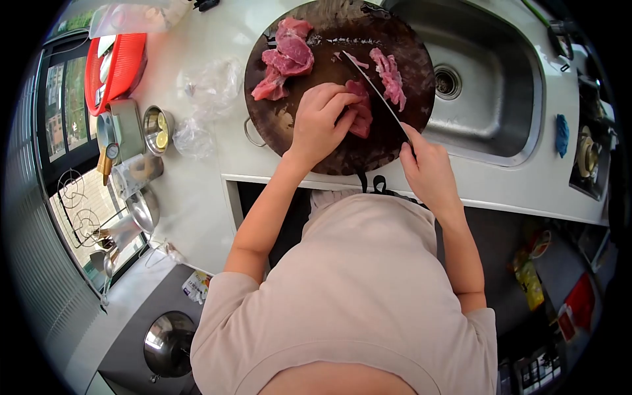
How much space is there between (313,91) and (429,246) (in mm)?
315

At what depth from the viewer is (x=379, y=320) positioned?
0.486ft

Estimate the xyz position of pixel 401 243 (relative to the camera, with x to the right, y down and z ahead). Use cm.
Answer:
(10.4, 5.8, 23.1)

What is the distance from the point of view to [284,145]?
36.9 cm

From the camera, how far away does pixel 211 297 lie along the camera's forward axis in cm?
23.5

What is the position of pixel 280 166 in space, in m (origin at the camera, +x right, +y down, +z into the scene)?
(-0.058, -0.048, 0.319)

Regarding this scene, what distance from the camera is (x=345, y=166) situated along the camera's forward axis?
0.362 m

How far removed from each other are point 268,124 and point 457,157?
0.384 meters

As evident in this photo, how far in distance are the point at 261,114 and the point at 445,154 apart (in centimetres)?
31.3

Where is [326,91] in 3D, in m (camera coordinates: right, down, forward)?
(0.013, -0.140, 0.244)

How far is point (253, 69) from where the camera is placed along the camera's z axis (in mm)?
306

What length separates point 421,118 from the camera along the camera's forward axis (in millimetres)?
288

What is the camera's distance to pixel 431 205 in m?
0.233

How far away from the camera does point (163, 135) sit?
44.7 centimetres

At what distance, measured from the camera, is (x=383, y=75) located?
0.863 feet

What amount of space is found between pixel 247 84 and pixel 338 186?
279 mm

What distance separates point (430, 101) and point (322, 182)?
0.279 meters
